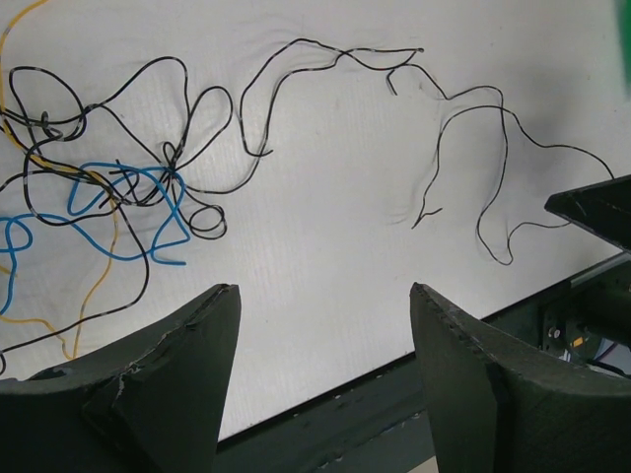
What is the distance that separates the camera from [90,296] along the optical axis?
9.90 inches

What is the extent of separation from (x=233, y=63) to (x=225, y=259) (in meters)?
0.12

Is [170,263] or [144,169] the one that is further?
[170,263]

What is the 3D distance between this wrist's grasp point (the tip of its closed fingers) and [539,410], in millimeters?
96

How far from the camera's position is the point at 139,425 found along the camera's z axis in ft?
0.24

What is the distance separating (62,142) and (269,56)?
0.422 ft

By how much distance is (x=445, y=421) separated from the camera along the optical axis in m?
0.10

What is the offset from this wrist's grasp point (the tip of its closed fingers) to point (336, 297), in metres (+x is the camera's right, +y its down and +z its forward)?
(0.014, 0.027, 0.185)

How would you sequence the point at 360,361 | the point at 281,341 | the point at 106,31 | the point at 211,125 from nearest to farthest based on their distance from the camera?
the point at 106,31 < the point at 211,125 < the point at 281,341 < the point at 360,361

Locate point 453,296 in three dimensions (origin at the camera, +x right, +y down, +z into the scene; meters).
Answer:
(0.129, 0.056, 0.397)

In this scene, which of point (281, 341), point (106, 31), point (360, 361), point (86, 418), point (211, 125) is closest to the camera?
point (86, 418)

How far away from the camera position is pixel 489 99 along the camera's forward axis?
1.193ft

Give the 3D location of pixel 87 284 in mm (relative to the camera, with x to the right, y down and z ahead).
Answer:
(-132, 28, 249)

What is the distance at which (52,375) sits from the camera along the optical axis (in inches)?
2.76

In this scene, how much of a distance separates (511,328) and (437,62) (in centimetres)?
29.0

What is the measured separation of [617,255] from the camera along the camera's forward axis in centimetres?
53.3

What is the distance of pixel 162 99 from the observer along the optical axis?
246mm

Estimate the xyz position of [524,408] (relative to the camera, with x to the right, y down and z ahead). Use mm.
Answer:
(31, 25, 62)

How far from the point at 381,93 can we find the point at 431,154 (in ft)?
0.23

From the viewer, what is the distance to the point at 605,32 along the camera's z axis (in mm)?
419

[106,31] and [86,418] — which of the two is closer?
[86,418]

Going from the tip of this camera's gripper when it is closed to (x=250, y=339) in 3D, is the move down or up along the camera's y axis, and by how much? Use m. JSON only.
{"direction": "down", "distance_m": 0.054}

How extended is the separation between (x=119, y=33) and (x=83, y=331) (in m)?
0.17

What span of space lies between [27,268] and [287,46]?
0.628 ft

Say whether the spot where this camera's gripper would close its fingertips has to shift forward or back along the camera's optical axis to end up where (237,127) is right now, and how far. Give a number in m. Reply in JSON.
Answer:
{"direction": "forward", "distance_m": 0.121}

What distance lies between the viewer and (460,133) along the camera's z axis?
357 millimetres
